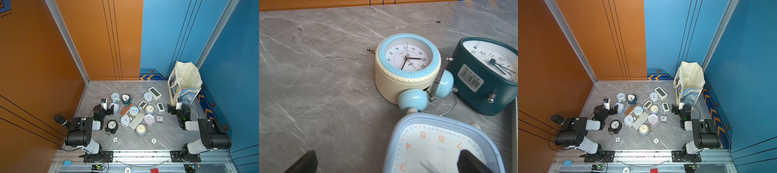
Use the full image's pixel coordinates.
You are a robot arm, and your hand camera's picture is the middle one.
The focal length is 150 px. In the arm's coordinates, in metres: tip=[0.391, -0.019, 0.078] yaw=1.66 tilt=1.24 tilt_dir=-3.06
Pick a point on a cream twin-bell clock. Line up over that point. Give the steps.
Cream twin-bell clock: at (407, 68)
Where the gripper would land: (388, 169)
Error right in the picture ≈ 0.022 m
Error up in the picture ≈ 0.097 m
Picture right, in the arm's axes = (cos(yaw), sin(yaw)) = (cos(1.66), sin(1.66)) = (-0.089, 0.996)
Picture up, in the arm's axes = (-sin(yaw), cos(yaw)) = (-0.996, -0.089)
Move = error right · picture right + error up · picture up = 0.022 · (-0.089, 0.996) + 0.097 · (-0.996, -0.089) = (-0.099, 0.013) m
New position = tip + move = (0.391, -0.019) + (-0.099, 0.013) = (0.292, -0.006) m
Length of the move = √((-0.099)² + 0.013²) = 0.100 m
Lined up to begin with (within 0.02 m)? 0.100 ≥ 0.02, so no
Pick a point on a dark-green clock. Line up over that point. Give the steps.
Dark-green clock: at (487, 78)
Where the gripper would land: (388, 169)
Error right in the picture ≈ 0.108 m
Error up in the picture ≈ 0.080 m
Picture right, in the arm's axes = (cos(yaw), sin(yaw)) = (cos(1.66), sin(1.66)) = (-0.089, 0.996)
Picture up, in the arm's axes = (-sin(yaw), cos(yaw)) = (-0.996, -0.089)
Move = error right · picture right + error up · picture up = 0.108 · (-0.089, 0.996) + 0.080 · (-0.996, -0.089) = (-0.089, 0.100) m
New position = tip + move = (0.391, -0.019) + (-0.089, 0.100) = (0.302, 0.081) m
Length of the move = √((-0.089)² + 0.100²) = 0.134 m
Lined up to begin with (within 0.02 m)? 0.134 ≥ 0.02, so no
